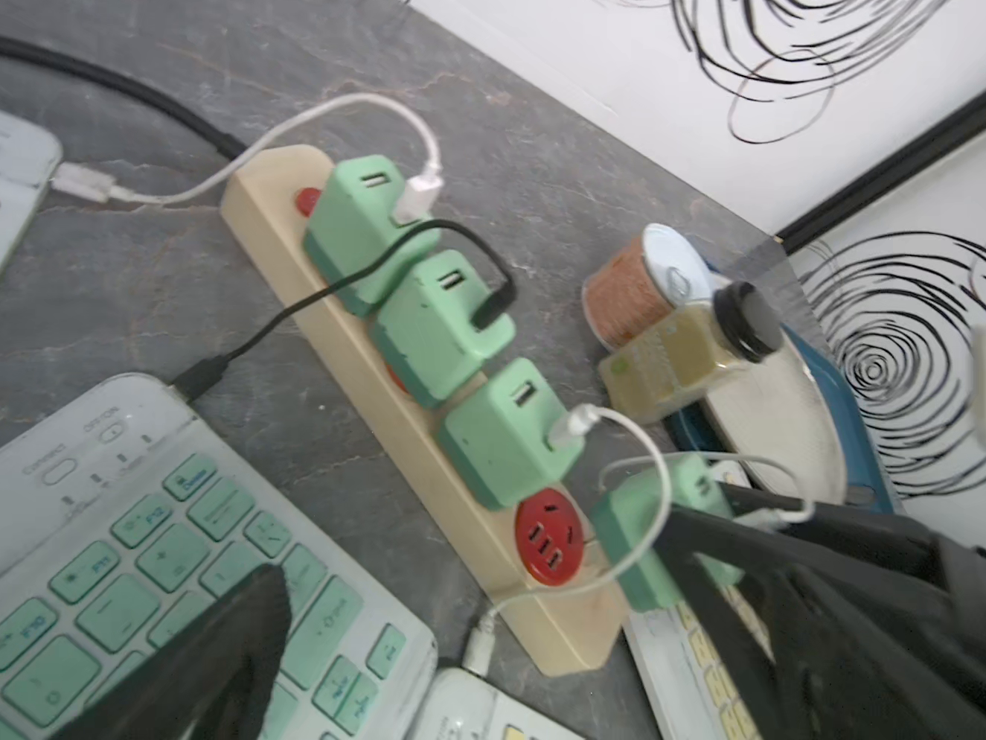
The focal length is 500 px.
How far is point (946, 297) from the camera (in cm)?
60.8
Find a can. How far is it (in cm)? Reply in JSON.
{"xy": [652, 276], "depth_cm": 31.7}
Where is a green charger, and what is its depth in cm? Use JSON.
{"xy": [493, 431], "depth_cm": 17.5}
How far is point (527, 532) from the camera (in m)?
0.207
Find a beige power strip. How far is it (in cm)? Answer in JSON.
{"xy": [568, 630], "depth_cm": 19.9}
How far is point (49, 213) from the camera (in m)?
0.185
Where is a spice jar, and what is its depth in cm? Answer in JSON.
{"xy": [687, 353], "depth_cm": 27.9}
